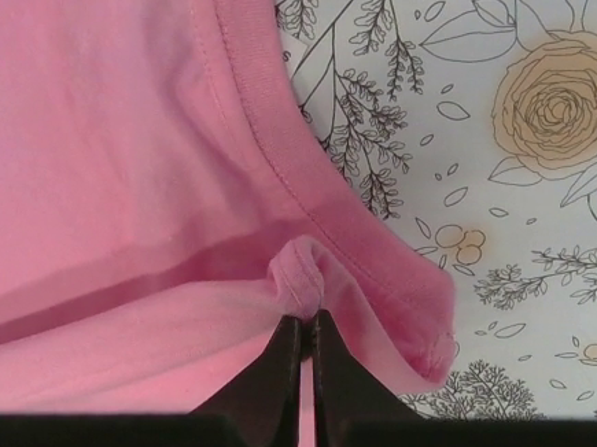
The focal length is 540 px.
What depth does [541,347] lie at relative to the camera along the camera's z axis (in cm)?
19.2

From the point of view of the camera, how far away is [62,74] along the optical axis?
0.171 metres

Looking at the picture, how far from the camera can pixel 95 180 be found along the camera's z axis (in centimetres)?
18.4

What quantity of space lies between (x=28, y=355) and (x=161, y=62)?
0.129 meters

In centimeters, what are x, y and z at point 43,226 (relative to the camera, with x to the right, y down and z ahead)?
(-9.1, 0.1, 19.4)

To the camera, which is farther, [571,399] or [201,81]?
[571,399]

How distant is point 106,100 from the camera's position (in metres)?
0.171

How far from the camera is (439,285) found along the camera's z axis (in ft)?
0.600

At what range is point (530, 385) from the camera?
0.200m

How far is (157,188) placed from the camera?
17.8 cm

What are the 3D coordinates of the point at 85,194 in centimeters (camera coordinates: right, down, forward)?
(-7.3, -1.0, 18.6)

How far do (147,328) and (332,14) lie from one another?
4.71 inches

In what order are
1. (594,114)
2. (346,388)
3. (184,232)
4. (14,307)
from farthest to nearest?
1. (14,307)
2. (184,232)
3. (594,114)
4. (346,388)

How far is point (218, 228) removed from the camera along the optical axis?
0.182 m

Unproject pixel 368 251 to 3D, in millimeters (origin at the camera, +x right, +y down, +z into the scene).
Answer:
(23, 9, 178)

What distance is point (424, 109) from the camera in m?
0.162

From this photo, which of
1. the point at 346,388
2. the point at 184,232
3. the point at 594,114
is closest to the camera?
the point at 346,388

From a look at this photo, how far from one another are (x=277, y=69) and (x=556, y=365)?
145 mm

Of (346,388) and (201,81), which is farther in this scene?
(201,81)

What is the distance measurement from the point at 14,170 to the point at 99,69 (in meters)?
0.051

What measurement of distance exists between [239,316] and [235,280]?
0.064 feet

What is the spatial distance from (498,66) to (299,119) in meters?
0.059

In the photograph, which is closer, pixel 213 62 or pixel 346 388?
pixel 346 388
